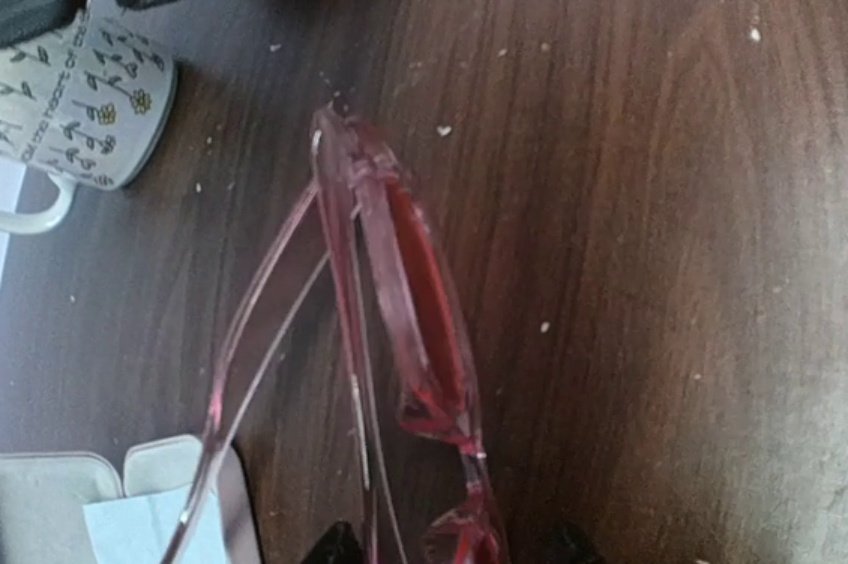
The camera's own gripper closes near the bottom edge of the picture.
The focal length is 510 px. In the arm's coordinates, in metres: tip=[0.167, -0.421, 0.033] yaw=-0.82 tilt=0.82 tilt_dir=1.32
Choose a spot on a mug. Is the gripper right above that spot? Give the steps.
Mug: at (72, 102)
Going straight down, the gripper lands at: (493, 530)
Error right in the picture ~ -0.171 m
Error up in the picture ~ 0.148 m
Picture right, in the arm's axes = (cos(yaw), sin(yaw)) = (cos(-0.82), sin(-0.82)) = (0.682, -0.731)
Picture up, in the arm's axes = (-sin(yaw), cos(yaw)) = (0.731, 0.682)
Move = error right * picture right + error up * picture up = -0.171 * (0.682, -0.731) + 0.148 * (0.731, 0.682) = (-0.008, 0.226) m
Goal = tip + move = (0.167, -0.421) + (-0.008, 0.226) = (0.159, -0.195) m
Length of the move = sqrt((-0.008)**2 + 0.226**2) = 0.226 m
Lined up (within 0.02 m)? 0.226 >= 0.02, so no
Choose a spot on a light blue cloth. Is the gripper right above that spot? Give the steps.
Light blue cloth: at (129, 530)
Going straight down, the gripper lands at: (493, 530)
Error right in the picture ~ -0.145 m
Error up in the picture ~ -0.028 m
Picture right, in the arm's axes = (cos(yaw), sin(yaw)) = (cos(-0.82), sin(-0.82)) = (0.682, -0.731)
Picture up, in the arm's axes = (-sin(yaw), cos(yaw)) = (0.731, 0.682)
Move = error right * picture right + error up * picture up = -0.145 * (0.682, -0.731) + (-0.028) * (0.731, 0.682) = (-0.119, 0.087) m
Goal = tip + move = (0.167, -0.421) + (-0.119, 0.087) = (0.048, -0.334) m
Length of the move = sqrt((-0.119)**2 + 0.087**2) = 0.147 m
Lined up (within 0.02 m)? 0.147 >= 0.02, so no
